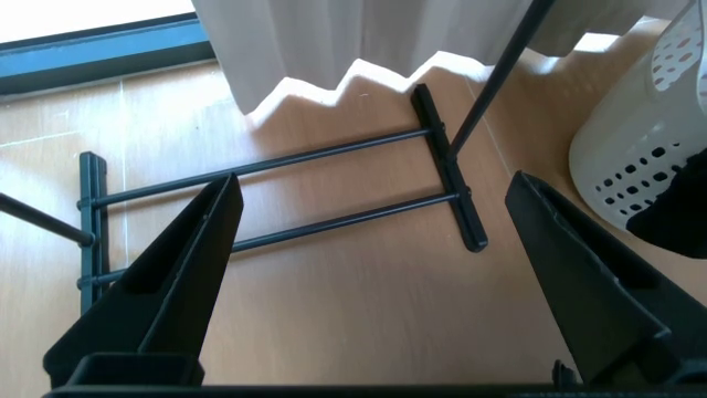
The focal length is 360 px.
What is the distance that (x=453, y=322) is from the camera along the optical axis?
709mm

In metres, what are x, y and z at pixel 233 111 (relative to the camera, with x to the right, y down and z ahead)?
(-0.289, -0.210, 0.874)

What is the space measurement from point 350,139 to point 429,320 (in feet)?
1.422

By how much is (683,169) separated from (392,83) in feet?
1.963

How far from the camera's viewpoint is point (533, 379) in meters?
0.656

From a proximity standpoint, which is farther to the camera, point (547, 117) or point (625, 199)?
point (547, 117)

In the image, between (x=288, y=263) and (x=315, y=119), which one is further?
(x=315, y=119)

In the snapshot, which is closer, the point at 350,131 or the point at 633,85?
the point at 633,85

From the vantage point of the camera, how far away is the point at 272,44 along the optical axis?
2.394 ft

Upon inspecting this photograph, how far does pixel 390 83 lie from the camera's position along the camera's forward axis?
92.0 cm

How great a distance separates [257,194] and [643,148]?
0.724 metres

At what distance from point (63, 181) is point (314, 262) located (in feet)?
1.917

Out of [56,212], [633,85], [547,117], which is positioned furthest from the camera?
[547,117]

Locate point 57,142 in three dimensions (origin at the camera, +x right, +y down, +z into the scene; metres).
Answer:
(-0.682, -0.129, 0.828)

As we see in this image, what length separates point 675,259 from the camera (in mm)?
760

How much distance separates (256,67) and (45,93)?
22.52 inches

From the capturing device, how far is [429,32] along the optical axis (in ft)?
2.638

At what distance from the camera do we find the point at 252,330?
2.279 feet

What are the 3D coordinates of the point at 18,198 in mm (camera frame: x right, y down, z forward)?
(-724, 1, 775)

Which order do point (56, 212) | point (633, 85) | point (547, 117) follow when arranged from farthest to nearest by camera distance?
1. point (547, 117)
2. point (56, 212)
3. point (633, 85)

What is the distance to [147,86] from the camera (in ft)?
2.923

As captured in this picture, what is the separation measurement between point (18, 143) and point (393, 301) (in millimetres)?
919

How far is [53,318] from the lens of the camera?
692mm
